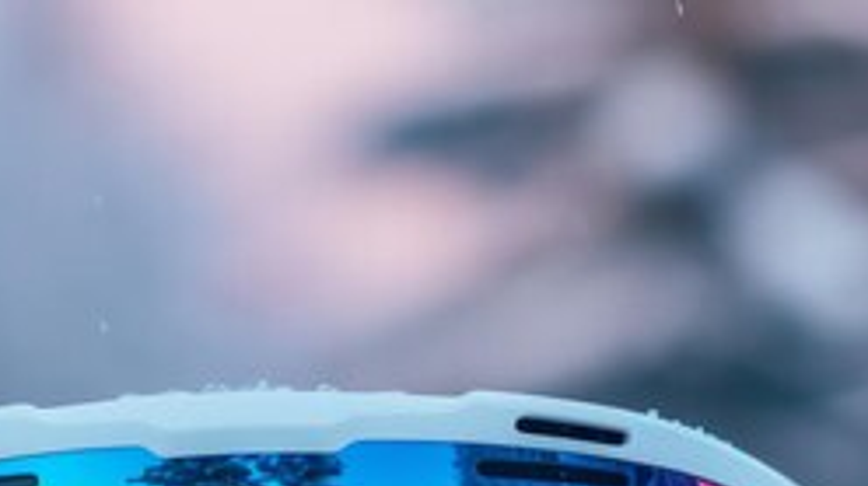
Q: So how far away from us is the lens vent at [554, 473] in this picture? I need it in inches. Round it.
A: 18 inches
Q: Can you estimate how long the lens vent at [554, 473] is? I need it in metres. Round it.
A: 0.02 metres
